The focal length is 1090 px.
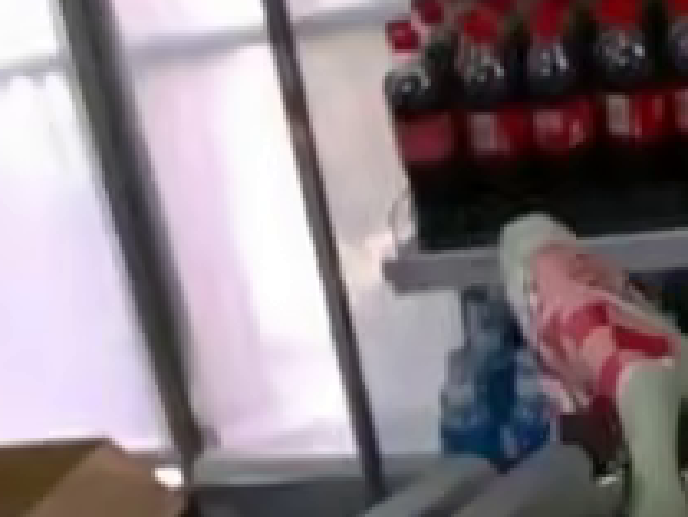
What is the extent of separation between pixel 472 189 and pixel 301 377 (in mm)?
971

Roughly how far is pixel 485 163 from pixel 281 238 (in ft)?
2.869

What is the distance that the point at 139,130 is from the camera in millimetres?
1966

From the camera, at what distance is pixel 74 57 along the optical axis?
1.911 m

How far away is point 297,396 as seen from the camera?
6.726 feet

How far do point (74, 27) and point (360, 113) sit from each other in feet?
1.999

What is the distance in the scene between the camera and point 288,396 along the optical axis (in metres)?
2.062

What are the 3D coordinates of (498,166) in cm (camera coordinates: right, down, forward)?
(15.8, -9.3, 109.5)

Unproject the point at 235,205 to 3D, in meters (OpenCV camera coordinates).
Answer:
(-0.176, -0.094, 1.949)

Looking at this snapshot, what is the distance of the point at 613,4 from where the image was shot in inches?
40.75

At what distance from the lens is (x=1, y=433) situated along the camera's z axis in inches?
90.65

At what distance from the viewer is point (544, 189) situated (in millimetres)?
1098

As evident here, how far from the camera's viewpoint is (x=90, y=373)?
2.187 metres

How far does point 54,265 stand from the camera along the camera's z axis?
6.974 ft

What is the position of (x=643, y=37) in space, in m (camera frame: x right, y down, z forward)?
(0.290, -0.214, 1.017)

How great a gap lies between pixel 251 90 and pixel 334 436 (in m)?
0.645
